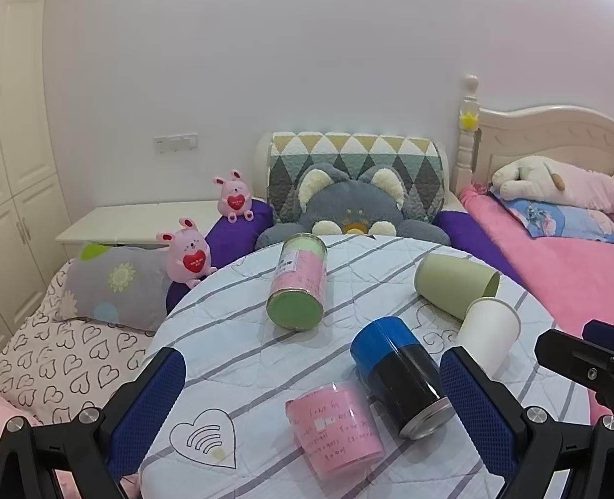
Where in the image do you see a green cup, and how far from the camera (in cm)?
(455,281), 35.7 cm

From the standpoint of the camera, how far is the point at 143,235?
117.8 cm

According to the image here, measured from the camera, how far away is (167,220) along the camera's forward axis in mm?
1304

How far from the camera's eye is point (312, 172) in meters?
1.069

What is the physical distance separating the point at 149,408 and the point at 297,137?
1.215 metres

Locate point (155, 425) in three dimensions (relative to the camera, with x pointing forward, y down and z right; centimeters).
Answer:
(7.9, 5.6, -4.9)

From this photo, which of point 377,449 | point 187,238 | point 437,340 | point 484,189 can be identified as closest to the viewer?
point 377,449

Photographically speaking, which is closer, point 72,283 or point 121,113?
point 72,283

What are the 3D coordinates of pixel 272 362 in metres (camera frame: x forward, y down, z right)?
(0.323, 0.124, -0.039)

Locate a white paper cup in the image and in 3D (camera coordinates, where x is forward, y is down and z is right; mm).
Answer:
(487, 331), at (271, 84, 187)

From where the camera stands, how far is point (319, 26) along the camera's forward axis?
100.8 centimetres

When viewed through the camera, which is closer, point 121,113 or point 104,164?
point 121,113

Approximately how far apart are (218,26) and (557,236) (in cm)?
159.8

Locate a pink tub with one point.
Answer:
(337, 431)

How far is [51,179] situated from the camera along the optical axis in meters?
1.402

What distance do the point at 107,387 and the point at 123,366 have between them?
0.313 feet

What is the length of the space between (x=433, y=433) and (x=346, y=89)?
4.031 feet

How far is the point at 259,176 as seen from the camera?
3.853 feet

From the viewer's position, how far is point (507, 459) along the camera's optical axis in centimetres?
5.4

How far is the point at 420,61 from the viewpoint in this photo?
3.377ft
